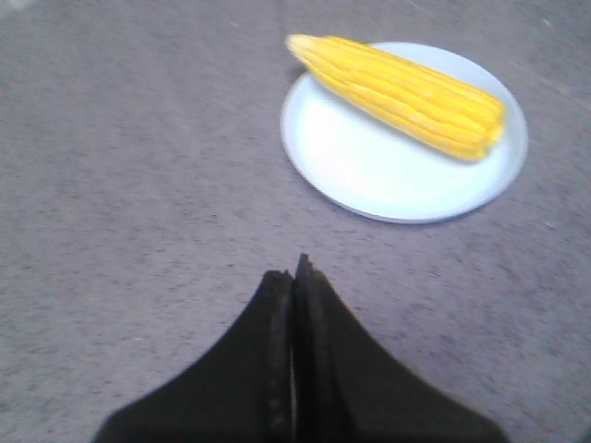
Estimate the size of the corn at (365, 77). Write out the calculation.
Physical size ≈ 19.1 cm
Opposite edges: (286, 42), (499, 137)
Size in the image = √((499 − 286)² + (137 − 42)²) = 233 px
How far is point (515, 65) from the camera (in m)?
0.405
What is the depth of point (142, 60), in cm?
46.4
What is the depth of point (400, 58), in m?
0.350
